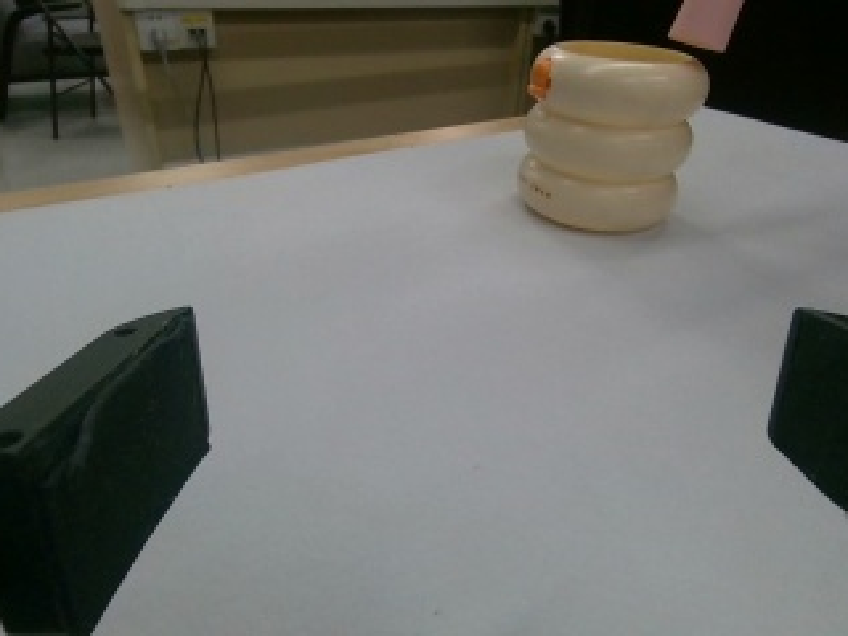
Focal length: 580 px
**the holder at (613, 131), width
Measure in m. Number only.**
0.098

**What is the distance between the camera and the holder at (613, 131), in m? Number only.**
0.324

